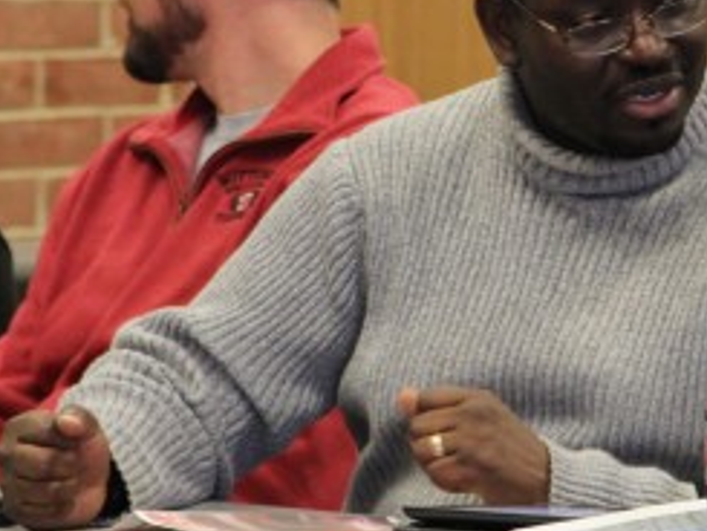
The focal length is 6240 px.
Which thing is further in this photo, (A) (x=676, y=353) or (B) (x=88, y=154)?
(B) (x=88, y=154)

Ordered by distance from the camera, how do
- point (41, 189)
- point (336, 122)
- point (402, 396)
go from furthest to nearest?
point (41, 189) > point (336, 122) > point (402, 396)

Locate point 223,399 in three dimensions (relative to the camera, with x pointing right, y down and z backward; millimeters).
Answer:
(-114, 118, -5489)

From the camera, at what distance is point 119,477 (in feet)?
17.2

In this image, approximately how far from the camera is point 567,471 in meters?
5.06

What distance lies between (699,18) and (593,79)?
0.35 feet

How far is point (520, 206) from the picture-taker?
18.2 feet

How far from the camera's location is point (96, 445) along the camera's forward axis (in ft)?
17.0

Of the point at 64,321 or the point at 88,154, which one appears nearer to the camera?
the point at 64,321

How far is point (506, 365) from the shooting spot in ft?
17.7

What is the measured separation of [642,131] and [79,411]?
0.56m

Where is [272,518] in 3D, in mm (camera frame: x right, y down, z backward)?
(-66, 206, -5096)

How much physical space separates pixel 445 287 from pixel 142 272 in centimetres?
86

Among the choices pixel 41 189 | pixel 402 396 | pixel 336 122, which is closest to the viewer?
pixel 402 396

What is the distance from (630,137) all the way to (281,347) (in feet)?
1.30

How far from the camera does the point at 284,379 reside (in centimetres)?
555

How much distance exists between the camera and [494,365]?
5416 mm

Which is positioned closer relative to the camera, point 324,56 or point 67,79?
point 324,56

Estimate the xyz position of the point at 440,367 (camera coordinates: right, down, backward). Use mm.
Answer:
(76, 90, -5453)

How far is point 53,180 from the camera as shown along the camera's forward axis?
30.4 ft

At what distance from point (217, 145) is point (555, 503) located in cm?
146

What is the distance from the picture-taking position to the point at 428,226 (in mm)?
5576

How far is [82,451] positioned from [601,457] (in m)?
0.43
